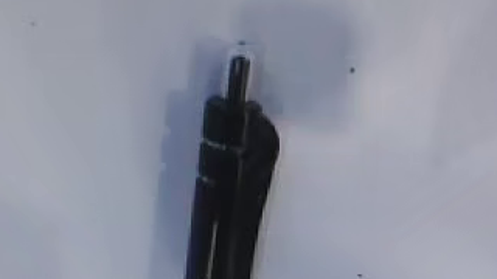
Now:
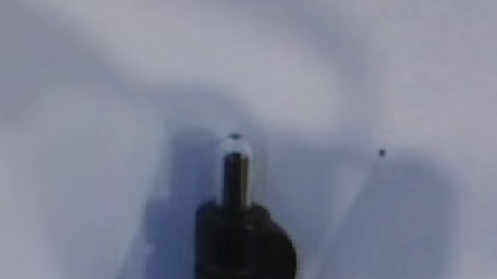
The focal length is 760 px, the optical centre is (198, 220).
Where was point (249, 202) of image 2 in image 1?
[247, 97]
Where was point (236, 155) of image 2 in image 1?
[241, 58]
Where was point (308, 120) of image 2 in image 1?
[298, 37]
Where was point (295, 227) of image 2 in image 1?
[282, 123]
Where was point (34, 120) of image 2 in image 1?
[88, 18]
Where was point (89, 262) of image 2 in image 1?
[118, 138]
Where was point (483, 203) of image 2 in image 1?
[428, 117]
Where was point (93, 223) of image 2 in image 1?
[125, 106]
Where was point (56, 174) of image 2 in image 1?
[100, 63]
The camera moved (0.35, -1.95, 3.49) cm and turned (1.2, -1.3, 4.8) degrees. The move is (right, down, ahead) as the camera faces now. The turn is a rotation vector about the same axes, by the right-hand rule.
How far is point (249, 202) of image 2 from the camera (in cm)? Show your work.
Match in image 1: (247, 97)
Lens distortion: small
With the camera's turn undone = (247, 97) rotated by (-1.2, 1.3, -4.8) degrees = (254, 109)
Shift in y = 109 - 202 = -93 px
Pixels from centre = 109 - 220 = -111 px
Depth = (focal length * move down - pixels from centre * move ahead) / shift = (760 * (-1.95) - (-111) * 3.49) / (-93) = (-1482 - (-387.39)) / (-93) = -1094.61 / (-93) = 11.8 cm
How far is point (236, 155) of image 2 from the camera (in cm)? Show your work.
Match in image 1: (241, 58)
Lens distortion: small
With the camera's turn undone = (241, 58) rotated by (-1.2, 1.3, -4.8) degrees = (245, 71)
Shift in y = 71 - 155 = -84 px
Pixels from centre = 71 - 220 = -149 px
Depth = (focal length * move down - pixels from centre * move ahead) / shift = (760 * (-1.95) - (-149) * 3.49) / (-84) = (-1482 - (-520.01)) / (-84) = -961.99 / (-84) = 11.5 cm
